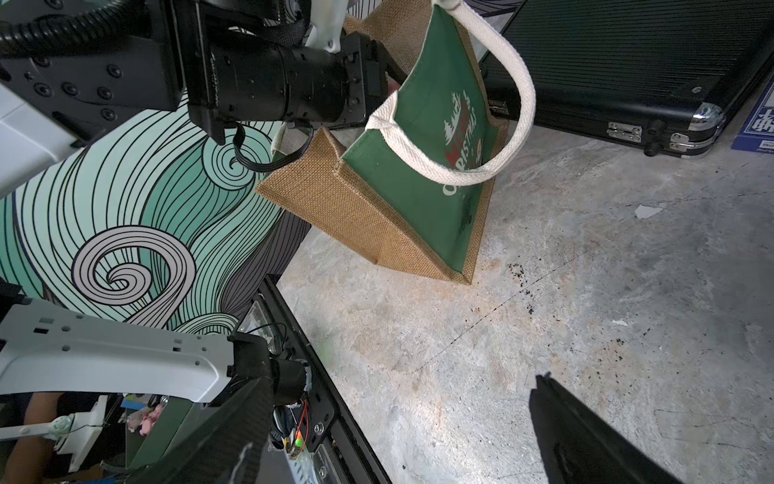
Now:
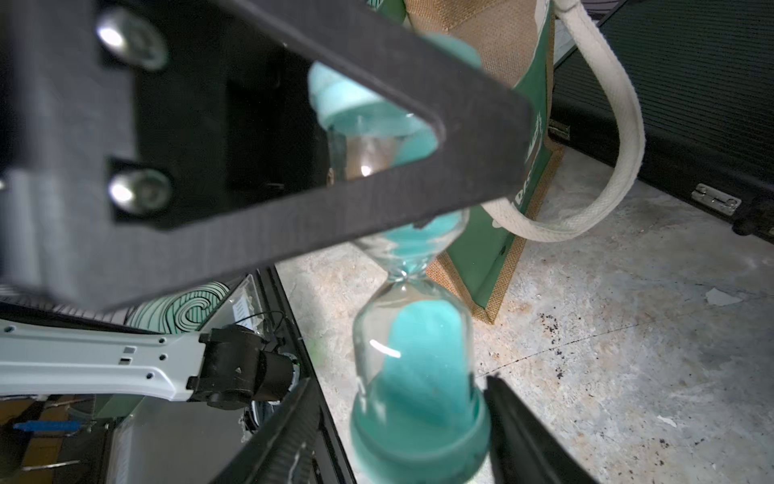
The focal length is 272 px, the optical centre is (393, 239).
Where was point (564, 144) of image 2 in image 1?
[507, 119]
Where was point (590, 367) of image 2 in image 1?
[554, 297]
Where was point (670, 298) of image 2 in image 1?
[608, 222]
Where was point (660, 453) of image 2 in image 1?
[618, 351]
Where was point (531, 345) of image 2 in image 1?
[504, 293]
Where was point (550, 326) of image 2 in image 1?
[518, 272]
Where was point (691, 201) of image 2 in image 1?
[611, 139]
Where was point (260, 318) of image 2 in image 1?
[269, 334]
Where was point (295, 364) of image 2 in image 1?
[306, 367]
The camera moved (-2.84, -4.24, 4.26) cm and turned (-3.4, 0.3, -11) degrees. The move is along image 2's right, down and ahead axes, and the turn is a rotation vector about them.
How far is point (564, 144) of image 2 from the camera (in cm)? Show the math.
Match in image 1: (507, 119)
Lens distortion: small, but non-square pixels can throw off triangulation
Depth ~ 37.2 cm
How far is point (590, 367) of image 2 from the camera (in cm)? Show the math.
Match in image 1: (554, 297)
Lens distortion: small, but non-square pixels can throw off triangulation
Depth ~ 26.7 cm
